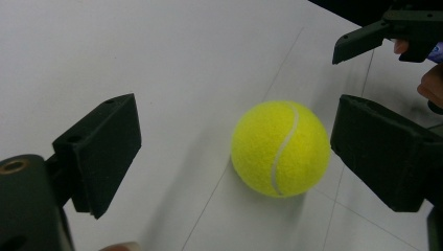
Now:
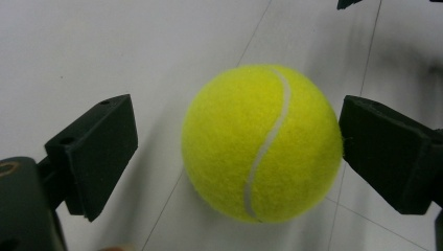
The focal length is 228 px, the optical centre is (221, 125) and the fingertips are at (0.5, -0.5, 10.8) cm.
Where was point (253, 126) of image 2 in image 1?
[277, 133]
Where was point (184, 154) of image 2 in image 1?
[235, 150]
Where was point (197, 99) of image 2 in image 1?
[243, 119]
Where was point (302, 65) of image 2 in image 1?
[309, 101]
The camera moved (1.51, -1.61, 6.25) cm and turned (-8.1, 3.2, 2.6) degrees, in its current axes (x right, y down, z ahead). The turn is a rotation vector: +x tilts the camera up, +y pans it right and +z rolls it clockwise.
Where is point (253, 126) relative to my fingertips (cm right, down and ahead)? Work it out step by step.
In image 1: (277, 133)
Lens distortion: small
With the camera's turn undone = (277, 133) rotated by (8.1, -3.2, -2.6) degrees = (264, 99)
Shift in y = 99 - 126 = -27 px
Pixels from centre = 99 - 125 = -26 px
Depth = (focal length * move down - pixels from centre * move ahead) / shift = (228 * (-1.61) - (-26) * 6.25) / (-27) = (-367.08 - (-162.5)) / (-27) = -204.58 / (-27) = 7.6 cm
Right of the camera = (x - centre x) * depth / focal length = (253 - 221) * 7.6 / 228 = 1.1 cm
Down from the camera = (y - centre y) * depth / focal length = (126 - 125) * 7.6 / 228 = 0.0 cm
Offset = (right, down, depth) - fingertips = (1.1, 0.0, 7.6) - (0.5, -0.5, 10.8) = (0.6, 0.5, -3.2) cm
Is that point where the fingertips would close? maybe
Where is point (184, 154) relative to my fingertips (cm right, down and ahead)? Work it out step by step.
In image 1: (235, 150)
Lens distortion: small
With the camera's turn undone = (235, 150) rotated by (8.1, -3.2, -2.6) degrees = (223, 117)
Shift in x = 223 - 184 = 39 px
Pixels from centre = 223 - 221 = 2 px
Depth = (focal length * move right - pixels from centre * move ahead) / shift = (228 * 1.51 - 2 * 6.25) / 39 = (344.28 - 12.5) / 39 = 331.78 / 39 = 8.5 cm
Right of the camera = (x - centre x) * depth / focal length = (184 - 221) * 8.5 / 228 = -1.4 cm
Down from the camera = (y - centre y) * depth / focal length = (154 - 125) * 8.5 / 228 = 1.1 cm
Offset = (right, down, depth) - fingertips = (-1.4, 1.1, 8.5) - (0.5, -0.5, 10.8) = (-1.9, 1.6, -2.3) cm
Is that point where the fingertips would close? maybe
